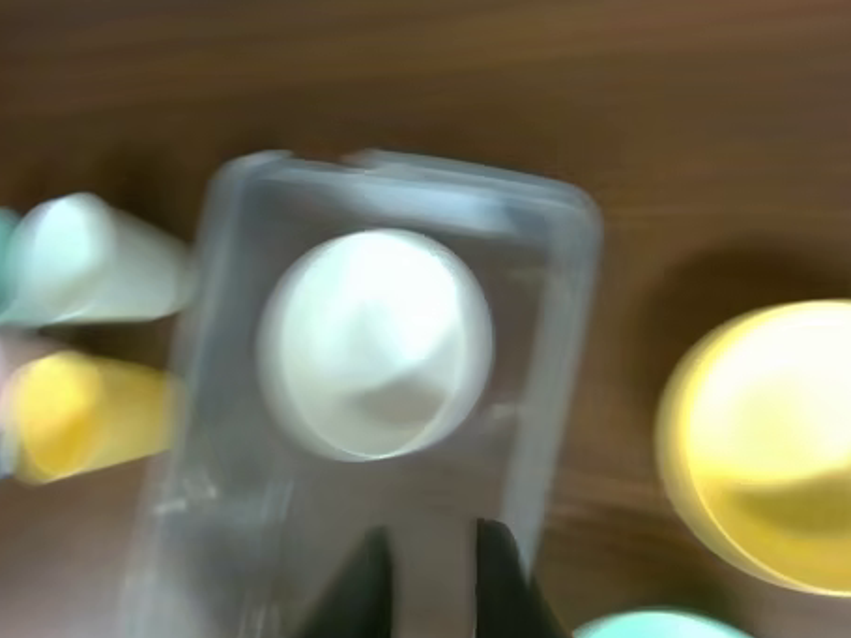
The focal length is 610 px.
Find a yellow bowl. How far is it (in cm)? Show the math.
Location: (838, 418)
Edge pixels: (829, 594), (846, 302)
Size in pixels = √((846 - 829)² + (594 - 302)²) = 292 px
Physical size ≈ 12.9 cm
Distance = focal length × physical size / size in pixels = 610 × 12.9 / 292 = 26.9 cm
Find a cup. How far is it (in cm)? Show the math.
Location: (90, 403)
Edge pixels: (81, 355), (103, 467)
Size in pixels = √((103 - 81)² + (467 - 355)²) = 114 px
Physical size ≈ 7.2 cm
Distance = focal length × physical size / size in pixels = 610 × 7.2 / 114 = 38.5 cm
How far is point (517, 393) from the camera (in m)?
0.346
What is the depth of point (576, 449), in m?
0.331
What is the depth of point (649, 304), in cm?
32.4
